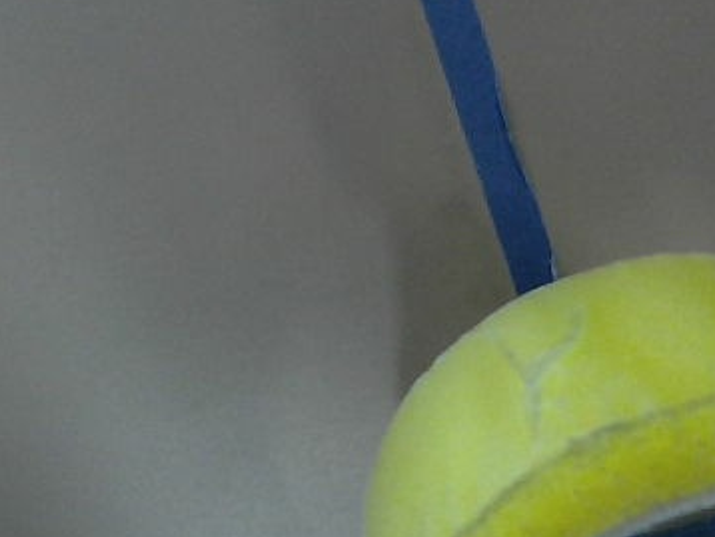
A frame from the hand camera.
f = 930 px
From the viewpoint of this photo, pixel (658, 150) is 19.4 cm away.
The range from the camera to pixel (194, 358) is 21.0 cm.
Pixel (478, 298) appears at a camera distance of 20.2 cm.
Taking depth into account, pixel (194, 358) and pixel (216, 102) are 5.7 cm apart.
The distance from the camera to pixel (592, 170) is 19.5 cm.
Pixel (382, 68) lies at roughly 19.4 cm from the camera.
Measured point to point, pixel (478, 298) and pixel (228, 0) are 8.1 cm apart.
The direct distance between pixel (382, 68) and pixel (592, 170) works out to 4.8 cm.
